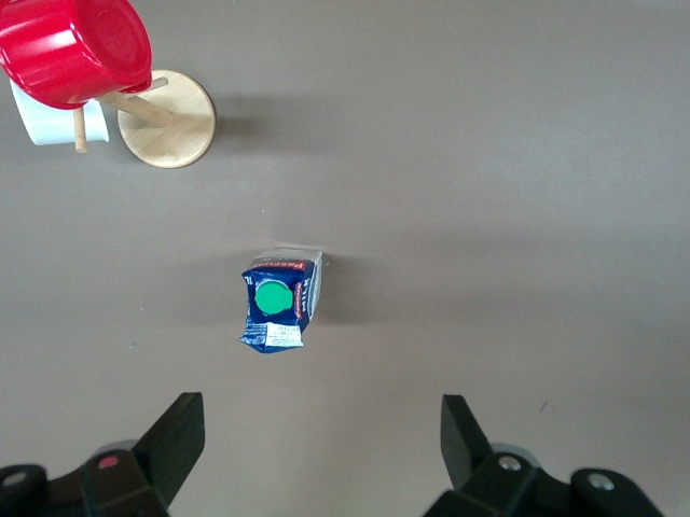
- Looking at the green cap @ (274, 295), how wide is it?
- 34 millimetres
